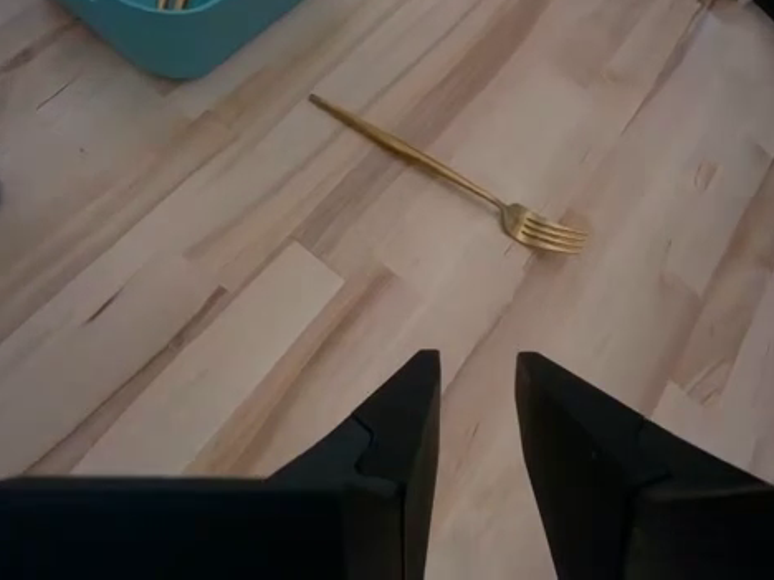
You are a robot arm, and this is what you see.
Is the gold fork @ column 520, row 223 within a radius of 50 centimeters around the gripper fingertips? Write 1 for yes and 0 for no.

1

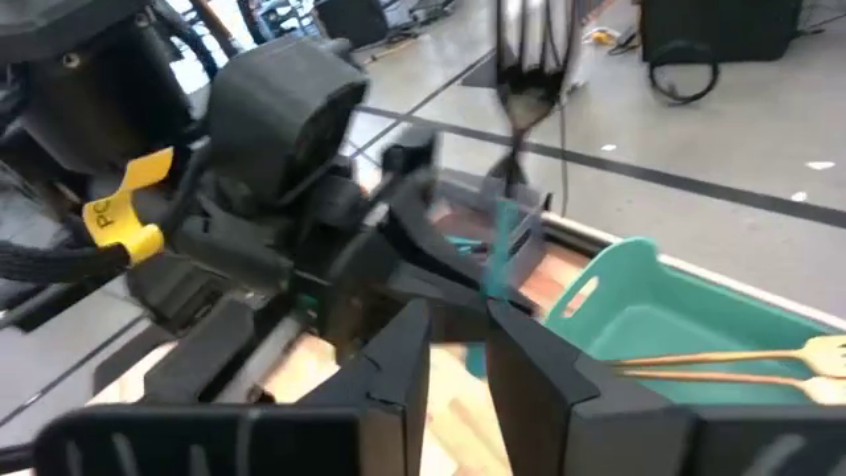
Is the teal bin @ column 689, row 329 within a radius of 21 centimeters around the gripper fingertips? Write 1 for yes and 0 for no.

0

